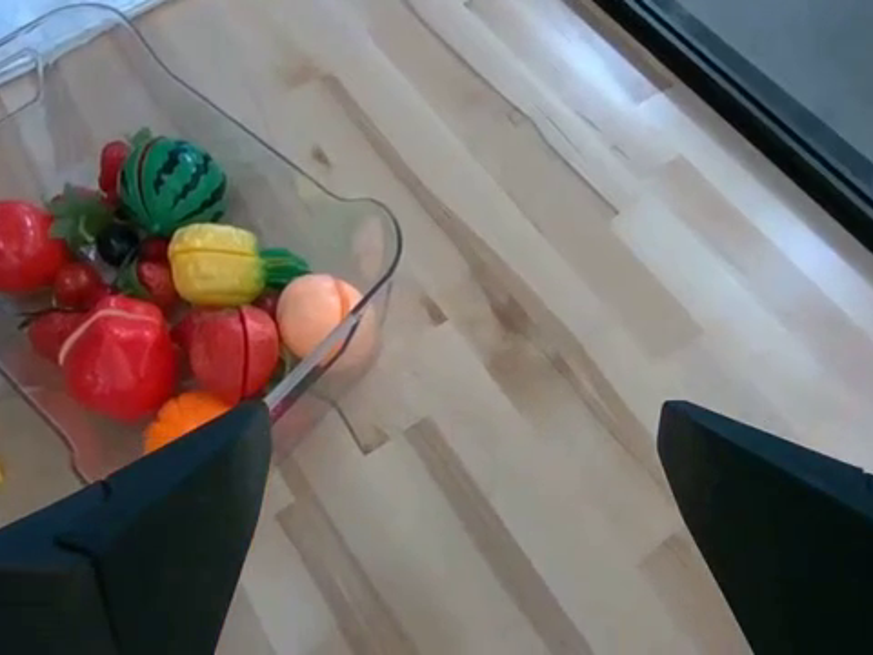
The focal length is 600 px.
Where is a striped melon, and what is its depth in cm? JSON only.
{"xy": [171, 181], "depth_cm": 33.6}
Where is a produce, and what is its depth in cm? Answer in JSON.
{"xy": [11, 251], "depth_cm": 32.8}
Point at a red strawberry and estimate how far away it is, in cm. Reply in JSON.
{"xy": [51, 328], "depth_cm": 32.8}
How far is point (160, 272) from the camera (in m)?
0.335
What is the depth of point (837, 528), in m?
0.071
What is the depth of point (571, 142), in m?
0.434
